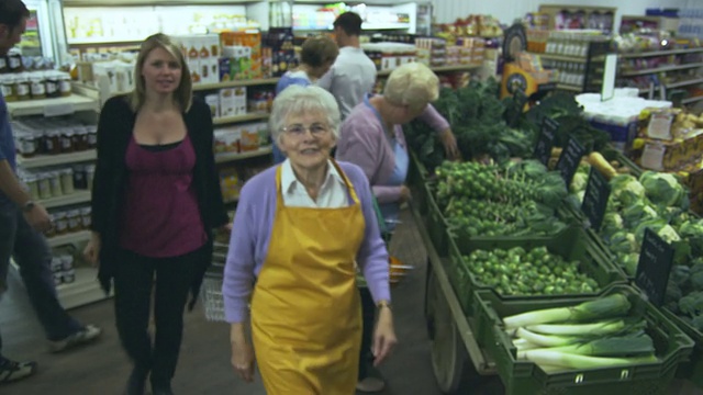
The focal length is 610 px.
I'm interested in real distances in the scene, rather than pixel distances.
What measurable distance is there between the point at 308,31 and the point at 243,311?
5.60m

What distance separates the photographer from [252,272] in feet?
6.61

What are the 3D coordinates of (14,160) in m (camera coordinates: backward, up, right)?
(-2.82, 0.17, -1.56)

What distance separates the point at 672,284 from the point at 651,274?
207 millimetres

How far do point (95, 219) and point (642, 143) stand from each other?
139 inches

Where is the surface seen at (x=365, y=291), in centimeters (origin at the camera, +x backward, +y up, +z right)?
(-267, -41, 6)

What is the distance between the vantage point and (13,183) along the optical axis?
2646 mm

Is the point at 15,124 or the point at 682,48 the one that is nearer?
the point at 15,124

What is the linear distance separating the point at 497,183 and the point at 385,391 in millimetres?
1241

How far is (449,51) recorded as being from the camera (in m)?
7.19

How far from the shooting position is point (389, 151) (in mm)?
2818

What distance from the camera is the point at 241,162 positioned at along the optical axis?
551cm

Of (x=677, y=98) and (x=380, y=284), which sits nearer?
(x=380, y=284)

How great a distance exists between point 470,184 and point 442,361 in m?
0.94

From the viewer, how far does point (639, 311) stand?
7.14 ft

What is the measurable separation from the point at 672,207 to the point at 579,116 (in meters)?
1.03

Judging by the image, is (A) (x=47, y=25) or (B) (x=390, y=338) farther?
(A) (x=47, y=25)

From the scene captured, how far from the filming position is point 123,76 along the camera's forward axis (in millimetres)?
4012

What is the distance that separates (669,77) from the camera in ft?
34.7

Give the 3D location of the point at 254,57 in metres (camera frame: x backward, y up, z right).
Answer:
(-4.97, 1.14, -0.79)

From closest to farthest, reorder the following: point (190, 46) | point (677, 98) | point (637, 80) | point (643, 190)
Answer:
point (643, 190) → point (190, 46) → point (677, 98) → point (637, 80)

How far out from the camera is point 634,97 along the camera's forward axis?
5.43 meters

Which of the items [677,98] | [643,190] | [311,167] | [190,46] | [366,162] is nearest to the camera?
[311,167]
